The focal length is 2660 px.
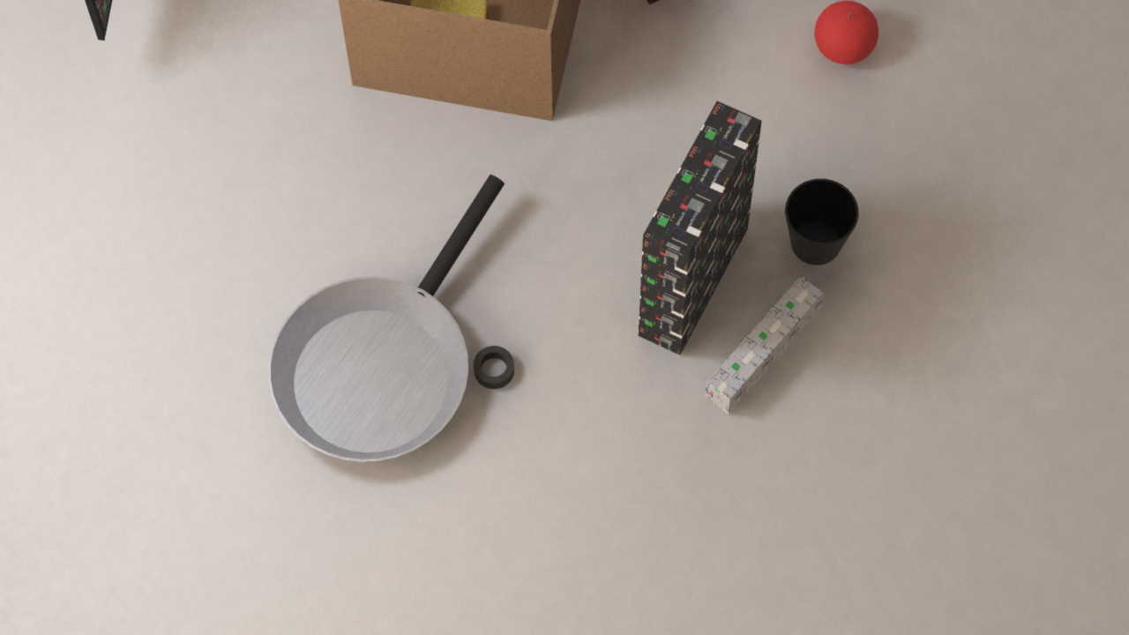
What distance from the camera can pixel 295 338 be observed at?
322.0cm

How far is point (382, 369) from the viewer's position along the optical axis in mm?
3223

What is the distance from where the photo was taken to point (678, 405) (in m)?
3.206

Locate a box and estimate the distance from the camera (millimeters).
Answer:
(764, 344), 3187 millimeters

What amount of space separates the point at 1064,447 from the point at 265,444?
95.7 cm

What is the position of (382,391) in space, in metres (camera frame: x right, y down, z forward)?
(-0.220, 0.089, 3.212)

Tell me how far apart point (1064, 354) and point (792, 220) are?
367mm

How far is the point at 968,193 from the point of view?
3.317 meters

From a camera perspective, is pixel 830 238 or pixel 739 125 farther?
pixel 830 238

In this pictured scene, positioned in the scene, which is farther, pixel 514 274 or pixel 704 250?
pixel 514 274

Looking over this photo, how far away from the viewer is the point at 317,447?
313.9 cm

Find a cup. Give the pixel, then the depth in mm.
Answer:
(820, 220), 3297 mm

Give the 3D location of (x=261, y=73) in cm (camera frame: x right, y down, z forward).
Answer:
(-38.6, -31.1, 339.2)

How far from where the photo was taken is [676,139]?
335.0 centimetres

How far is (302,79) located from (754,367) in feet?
2.297

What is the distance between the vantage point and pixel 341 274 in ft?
10.756

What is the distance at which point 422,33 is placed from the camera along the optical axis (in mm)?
3220

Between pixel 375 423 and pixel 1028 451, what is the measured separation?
2.565 ft
